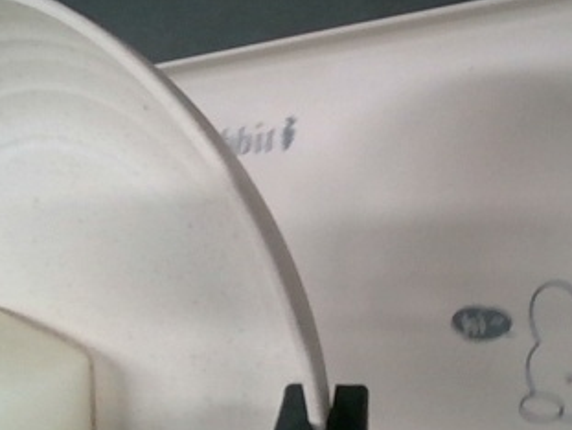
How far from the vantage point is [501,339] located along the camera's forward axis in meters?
0.316

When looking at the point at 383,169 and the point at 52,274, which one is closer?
the point at 52,274

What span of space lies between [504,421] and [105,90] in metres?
0.244

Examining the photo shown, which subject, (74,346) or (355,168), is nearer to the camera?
(74,346)

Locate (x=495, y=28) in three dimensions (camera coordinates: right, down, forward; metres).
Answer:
(0.090, -0.080, 0.296)

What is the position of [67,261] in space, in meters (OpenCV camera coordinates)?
(-0.056, 0.012, 0.192)

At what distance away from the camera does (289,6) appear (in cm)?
35.6

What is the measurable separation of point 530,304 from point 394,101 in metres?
0.110

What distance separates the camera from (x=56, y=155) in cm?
18.2

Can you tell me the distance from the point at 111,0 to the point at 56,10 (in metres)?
0.290

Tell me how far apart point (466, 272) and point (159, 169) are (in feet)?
0.631

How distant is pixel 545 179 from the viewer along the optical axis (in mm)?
295

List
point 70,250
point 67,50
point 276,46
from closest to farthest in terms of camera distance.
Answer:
point 67,50
point 70,250
point 276,46

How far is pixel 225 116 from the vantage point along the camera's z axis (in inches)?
15.03

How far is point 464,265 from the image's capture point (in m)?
0.321

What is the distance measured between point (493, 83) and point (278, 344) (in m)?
0.185

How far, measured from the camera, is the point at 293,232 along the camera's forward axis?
0.368 m

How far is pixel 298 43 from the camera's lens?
35.0 cm

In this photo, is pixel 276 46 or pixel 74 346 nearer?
pixel 74 346

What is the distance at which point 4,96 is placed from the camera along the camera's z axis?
0.588 feet

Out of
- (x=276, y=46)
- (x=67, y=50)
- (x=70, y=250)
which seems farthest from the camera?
(x=276, y=46)

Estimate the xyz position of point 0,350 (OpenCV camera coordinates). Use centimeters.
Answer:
(-7.5, 3.6, 19.7)

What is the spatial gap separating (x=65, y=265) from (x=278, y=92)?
19.3cm
